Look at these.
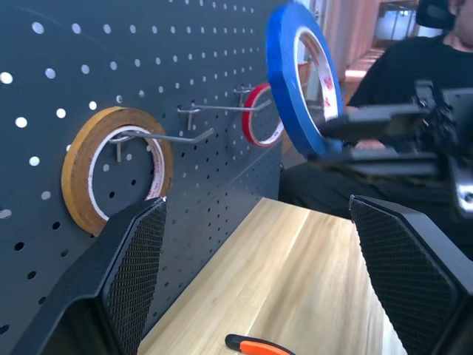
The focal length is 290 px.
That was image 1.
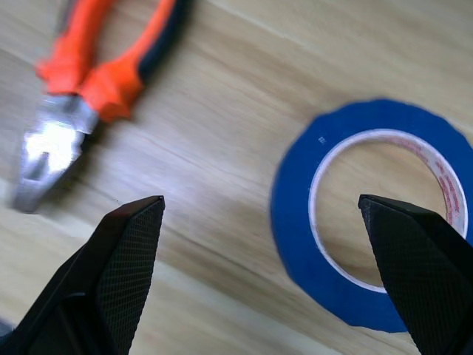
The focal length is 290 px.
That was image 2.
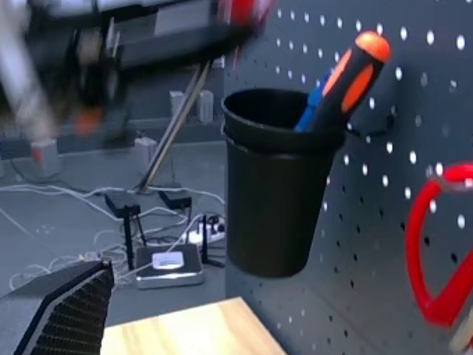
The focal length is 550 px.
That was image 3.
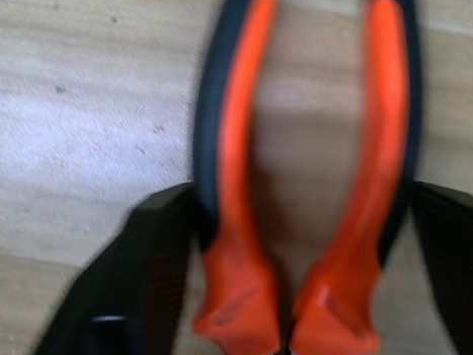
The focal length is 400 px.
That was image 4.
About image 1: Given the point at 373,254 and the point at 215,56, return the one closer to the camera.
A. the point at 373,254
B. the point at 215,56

A.

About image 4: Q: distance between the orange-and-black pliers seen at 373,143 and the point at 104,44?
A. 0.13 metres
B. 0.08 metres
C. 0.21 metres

B.

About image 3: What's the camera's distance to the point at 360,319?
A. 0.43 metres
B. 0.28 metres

A.

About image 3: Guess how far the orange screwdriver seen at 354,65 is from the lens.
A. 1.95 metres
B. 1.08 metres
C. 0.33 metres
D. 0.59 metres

C.

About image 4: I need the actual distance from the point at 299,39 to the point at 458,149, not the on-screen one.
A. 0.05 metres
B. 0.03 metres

A.

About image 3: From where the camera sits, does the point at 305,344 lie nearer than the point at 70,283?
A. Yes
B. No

B.

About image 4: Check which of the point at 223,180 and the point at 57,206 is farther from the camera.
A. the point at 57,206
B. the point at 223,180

A.

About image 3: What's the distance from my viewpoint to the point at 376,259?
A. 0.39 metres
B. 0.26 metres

A.

